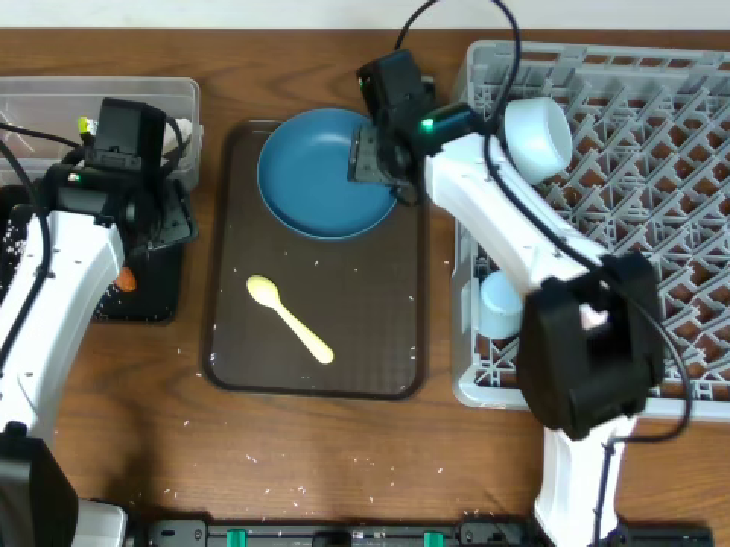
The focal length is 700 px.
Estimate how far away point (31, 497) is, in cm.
40.8
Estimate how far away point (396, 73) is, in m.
0.678
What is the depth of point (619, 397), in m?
0.513
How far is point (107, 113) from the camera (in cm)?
60.2
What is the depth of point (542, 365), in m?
0.508
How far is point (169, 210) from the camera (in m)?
0.725
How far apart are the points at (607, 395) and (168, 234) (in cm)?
43.9
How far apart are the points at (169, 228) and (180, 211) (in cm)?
2.1
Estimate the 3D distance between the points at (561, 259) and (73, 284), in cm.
35.3
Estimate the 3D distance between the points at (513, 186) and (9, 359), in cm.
40.1
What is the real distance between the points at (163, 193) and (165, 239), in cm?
4.8
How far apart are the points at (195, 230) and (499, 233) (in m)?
0.332
